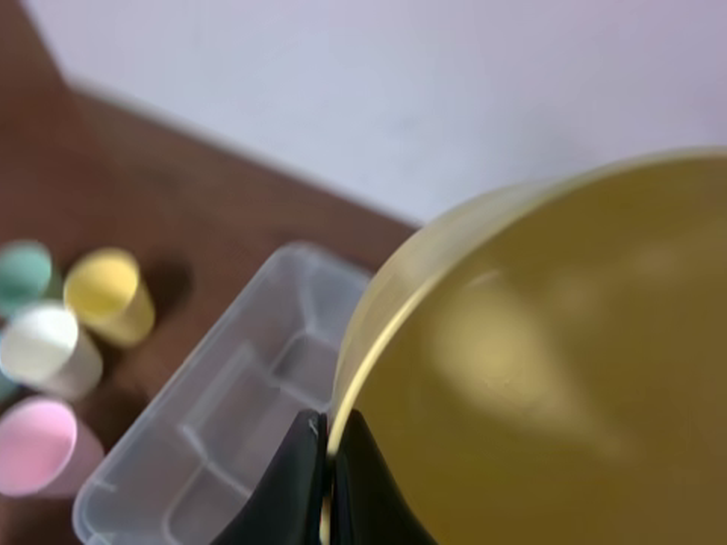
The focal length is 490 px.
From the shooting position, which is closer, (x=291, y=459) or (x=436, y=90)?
(x=291, y=459)

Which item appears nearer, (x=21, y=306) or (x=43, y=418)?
(x=43, y=418)

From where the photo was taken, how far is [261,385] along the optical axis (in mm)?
498

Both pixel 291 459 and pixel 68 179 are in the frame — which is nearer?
pixel 291 459

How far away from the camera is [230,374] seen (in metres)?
0.417

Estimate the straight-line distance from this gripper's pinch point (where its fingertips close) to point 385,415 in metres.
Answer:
0.041

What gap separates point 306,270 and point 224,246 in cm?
21.2

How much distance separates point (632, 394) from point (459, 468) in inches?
2.33

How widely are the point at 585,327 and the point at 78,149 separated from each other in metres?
0.761

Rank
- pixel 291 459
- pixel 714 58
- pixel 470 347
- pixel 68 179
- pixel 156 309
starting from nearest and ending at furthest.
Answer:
pixel 291 459, pixel 470 347, pixel 714 58, pixel 156 309, pixel 68 179

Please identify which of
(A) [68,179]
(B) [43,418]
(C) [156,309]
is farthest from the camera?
(A) [68,179]

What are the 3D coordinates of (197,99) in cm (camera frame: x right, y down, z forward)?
(-22.6, -23.6, 65.0)

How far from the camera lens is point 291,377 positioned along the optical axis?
50.8 centimetres

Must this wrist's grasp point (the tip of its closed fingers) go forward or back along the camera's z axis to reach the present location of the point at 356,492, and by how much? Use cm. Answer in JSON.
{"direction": "back", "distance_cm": 3.0}

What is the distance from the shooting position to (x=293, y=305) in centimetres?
48.7

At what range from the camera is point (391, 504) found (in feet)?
0.205

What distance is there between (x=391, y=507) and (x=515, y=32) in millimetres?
393

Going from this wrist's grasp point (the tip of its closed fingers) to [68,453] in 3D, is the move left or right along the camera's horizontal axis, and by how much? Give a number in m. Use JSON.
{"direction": "left", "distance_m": 0.258}

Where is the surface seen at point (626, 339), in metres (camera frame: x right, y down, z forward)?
(0.078, 0.020, 0.152)

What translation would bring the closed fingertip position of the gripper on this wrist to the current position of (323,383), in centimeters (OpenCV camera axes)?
(-3.4, 7.9, 40.8)

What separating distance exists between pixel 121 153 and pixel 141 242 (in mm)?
177

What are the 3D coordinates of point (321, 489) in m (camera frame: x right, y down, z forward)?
(-0.006, 0.032, 0.072)

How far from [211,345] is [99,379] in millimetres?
205

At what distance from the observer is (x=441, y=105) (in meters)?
0.458

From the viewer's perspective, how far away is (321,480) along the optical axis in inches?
2.87

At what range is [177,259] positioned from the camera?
592mm

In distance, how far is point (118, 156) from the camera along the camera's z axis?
27.10 inches
